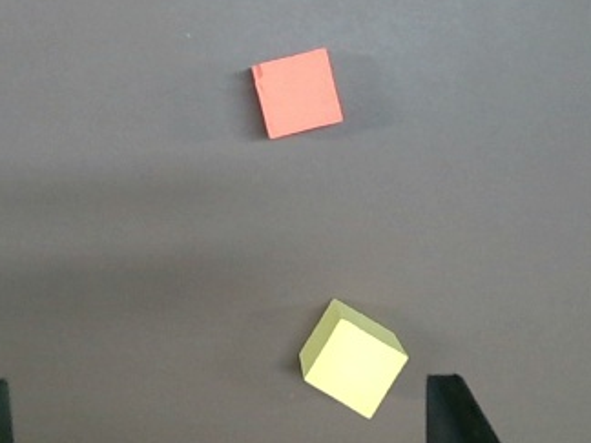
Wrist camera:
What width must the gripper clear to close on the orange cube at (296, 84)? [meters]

0.059 m

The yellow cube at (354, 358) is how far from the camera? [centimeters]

56.3 cm

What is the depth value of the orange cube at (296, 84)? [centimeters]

54.5 cm

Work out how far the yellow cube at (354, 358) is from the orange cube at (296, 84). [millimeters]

223 mm

